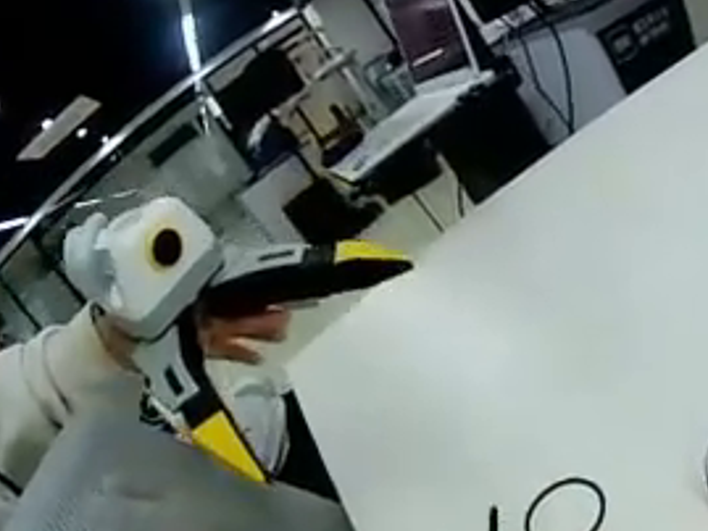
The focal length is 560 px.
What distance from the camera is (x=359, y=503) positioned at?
0.35 meters

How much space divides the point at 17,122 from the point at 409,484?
508.9cm

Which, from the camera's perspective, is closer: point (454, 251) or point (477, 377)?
point (477, 377)

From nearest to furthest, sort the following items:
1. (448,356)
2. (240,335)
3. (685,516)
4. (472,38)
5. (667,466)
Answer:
(685,516) < (667,466) < (240,335) < (448,356) < (472,38)

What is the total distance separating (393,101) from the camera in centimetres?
509.4

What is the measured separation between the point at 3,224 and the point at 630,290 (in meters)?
6.59

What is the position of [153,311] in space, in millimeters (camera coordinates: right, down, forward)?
(-121, 24, 319)

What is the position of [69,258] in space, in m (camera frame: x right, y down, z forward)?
(-0.175, -0.008, 0.311)

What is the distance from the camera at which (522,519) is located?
257 millimetres

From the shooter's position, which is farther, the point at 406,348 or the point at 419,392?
the point at 406,348

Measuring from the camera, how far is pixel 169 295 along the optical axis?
0.33 meters

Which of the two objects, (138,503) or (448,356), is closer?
(138,503)

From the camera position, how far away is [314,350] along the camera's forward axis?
0.63 m

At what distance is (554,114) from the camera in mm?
2185

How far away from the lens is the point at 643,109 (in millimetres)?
638

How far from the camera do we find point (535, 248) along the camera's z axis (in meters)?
0.50

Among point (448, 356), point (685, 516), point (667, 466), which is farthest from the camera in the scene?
point (448, 356)

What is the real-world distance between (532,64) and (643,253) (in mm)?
2026

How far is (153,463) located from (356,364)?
0.823 ft

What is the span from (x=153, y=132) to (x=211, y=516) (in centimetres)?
609.4

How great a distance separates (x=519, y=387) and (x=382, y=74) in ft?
18.00

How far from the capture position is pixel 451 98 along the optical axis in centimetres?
80.3

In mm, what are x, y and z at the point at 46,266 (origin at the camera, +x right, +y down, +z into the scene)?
(-3483, -81, 5592)
